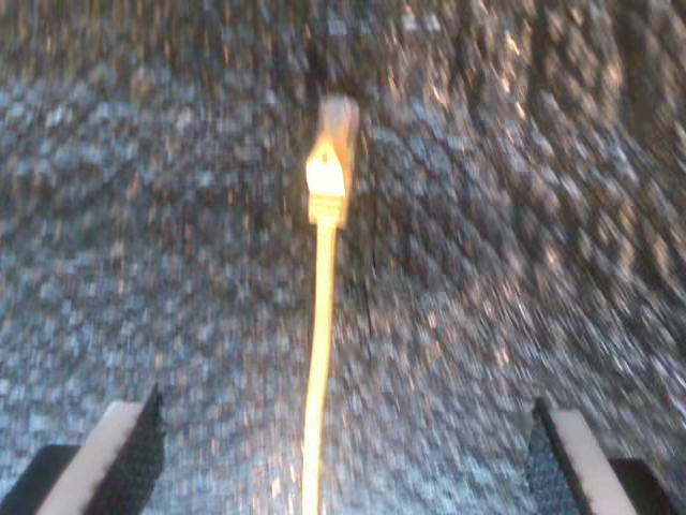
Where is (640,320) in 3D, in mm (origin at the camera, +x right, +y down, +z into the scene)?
(102, 23, 232)

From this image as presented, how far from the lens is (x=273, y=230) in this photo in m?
0.217

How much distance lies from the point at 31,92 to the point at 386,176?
0.113 metres

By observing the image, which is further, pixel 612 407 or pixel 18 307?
pixel 612 407

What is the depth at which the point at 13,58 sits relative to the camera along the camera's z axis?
0.199 meters

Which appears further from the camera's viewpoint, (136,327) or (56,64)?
(136,327)

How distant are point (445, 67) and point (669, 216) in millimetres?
92

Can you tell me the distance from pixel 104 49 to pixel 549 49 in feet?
0.450

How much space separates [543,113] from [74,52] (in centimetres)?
14.7

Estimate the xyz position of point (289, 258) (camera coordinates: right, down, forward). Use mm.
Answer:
(-21, 1, 220)

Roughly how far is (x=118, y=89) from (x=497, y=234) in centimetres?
13.0

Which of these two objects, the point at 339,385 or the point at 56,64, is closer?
the point at 56,64

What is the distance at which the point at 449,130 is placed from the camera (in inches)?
8.32

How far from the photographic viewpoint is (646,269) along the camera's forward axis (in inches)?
8.94

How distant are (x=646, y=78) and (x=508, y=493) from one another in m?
0.154

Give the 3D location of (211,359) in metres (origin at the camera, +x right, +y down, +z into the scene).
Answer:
(-0.048, 0.036, 0.228)

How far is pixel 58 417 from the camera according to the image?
0.753 feet

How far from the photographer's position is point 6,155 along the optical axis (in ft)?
0.676

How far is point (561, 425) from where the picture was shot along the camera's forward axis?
0.113 metres

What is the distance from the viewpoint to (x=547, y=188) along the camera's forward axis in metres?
0.218

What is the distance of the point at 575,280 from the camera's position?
0.743 ft
